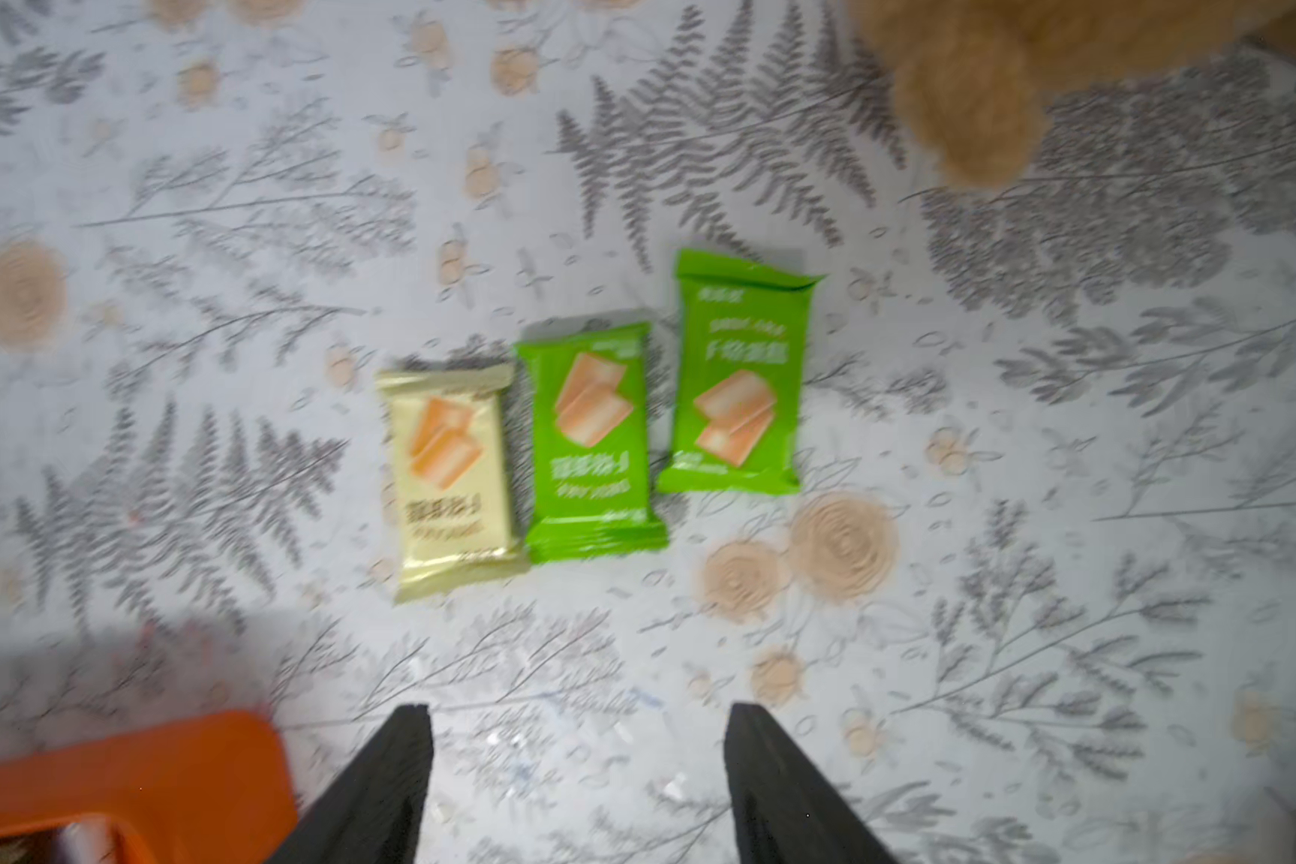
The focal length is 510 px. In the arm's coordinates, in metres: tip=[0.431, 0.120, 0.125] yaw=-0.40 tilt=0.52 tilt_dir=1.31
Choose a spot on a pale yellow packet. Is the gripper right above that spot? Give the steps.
Pale yellow packet: at (451, 478)
Where the gripper would land: (602, 593)
Offset right in the image ≈ -0.059 m
Offset up in the image ≈ 0.044 m
Image right, in the arm's axes = (cos(yaw), sin(yaw)) = (cos(-0.40), sin(-0.40)) = (0.921, -0.389)
Image up, in the arm's axes = (-sin(yaw), cos(yaw)) = (0.389, 0.921)
Move = offset right × image right + offset up × image up = -0.059 × (0.921, -0.389) + 0.044 × (0.389, 0.921) = (-0.037, 0.063) m
New position = tip + move = (0.431, 0.120) + (-0.037, 0.063) = (0.394, 0.183) m
Length of the move = √((-0.037)² + 0.063²) = 0.073 m
Lined up (within 0.02 m)? 0.073 ≥ 0.02, so no
